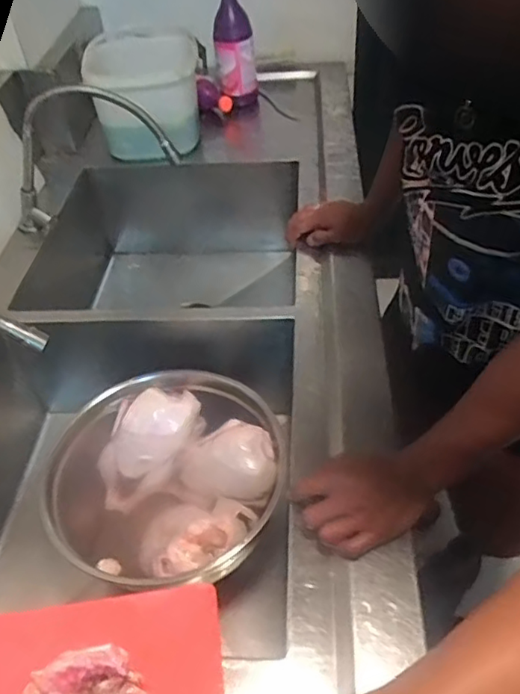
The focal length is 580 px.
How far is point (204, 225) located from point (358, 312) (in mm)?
591

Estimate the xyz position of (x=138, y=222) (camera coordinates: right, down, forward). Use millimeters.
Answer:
(-277, -284, 1328)

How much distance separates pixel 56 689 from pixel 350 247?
724 mm

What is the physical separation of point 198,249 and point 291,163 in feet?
1.038

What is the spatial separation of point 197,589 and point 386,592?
0.176 metres

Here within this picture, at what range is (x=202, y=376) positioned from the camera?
84.7cm

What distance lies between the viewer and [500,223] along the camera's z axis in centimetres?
48.7

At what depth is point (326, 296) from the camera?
0.867 meters

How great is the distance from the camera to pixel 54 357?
981mm

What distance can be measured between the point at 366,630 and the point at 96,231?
42.08 inches

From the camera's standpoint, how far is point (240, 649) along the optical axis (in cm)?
76.0

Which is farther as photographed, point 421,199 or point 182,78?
point 182,78

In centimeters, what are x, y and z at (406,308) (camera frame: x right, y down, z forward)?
(18.3, -4.8, 73.5)

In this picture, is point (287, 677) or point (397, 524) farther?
point (397, 524)

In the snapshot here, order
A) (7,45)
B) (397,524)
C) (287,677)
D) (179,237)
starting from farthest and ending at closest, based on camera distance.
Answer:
(179,237), (7,45), (397,524), (287,677)

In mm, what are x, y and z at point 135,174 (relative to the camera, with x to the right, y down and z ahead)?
(-263, -365, 1233)

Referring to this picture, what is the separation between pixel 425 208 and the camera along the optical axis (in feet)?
1.860

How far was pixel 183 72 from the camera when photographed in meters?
1.101

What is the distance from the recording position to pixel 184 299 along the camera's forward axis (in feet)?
4.032

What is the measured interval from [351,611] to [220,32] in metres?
1.273

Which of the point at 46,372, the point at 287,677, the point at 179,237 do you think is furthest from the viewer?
the point at 179,237

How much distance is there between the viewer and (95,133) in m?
1.216

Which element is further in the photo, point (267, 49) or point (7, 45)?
point (267, 49)
